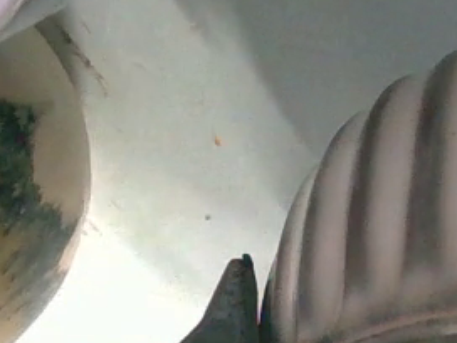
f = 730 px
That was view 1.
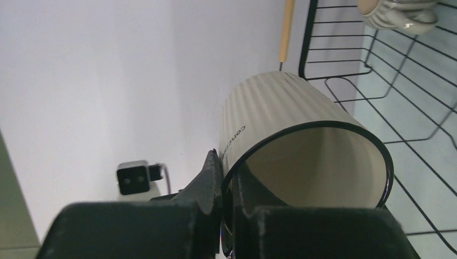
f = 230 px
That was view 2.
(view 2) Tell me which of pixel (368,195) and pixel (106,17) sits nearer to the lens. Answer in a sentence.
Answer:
Between pixel (368,195) and pixel (106,17), the one that comes first in depth is pixel (368,195).
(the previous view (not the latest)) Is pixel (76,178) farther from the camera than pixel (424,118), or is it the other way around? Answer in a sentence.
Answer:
Of pixel (76,178) and pixel (424,118), the one sitting further away is pixel (76,178).
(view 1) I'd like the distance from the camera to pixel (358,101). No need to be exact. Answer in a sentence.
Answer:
The camera sees pixel (358,101) at a depth of 17cm.
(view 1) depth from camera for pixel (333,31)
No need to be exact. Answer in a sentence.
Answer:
Pixel (333,31) is at a depth of 16cm.
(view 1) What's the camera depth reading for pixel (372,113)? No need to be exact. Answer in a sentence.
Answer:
The z-distance from the camera to pixel (372,113) is 11cm.
